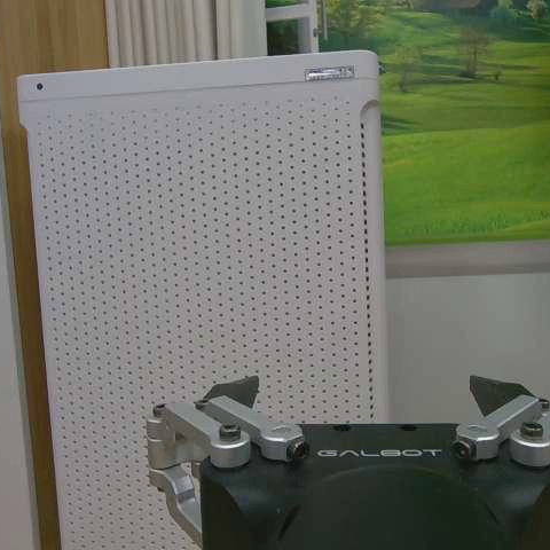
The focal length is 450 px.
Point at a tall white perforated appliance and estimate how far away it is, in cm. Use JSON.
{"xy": [203, 287], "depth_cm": 69.3}
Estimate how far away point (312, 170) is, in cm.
66.4
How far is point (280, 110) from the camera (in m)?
0.660
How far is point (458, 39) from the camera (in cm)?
113.5
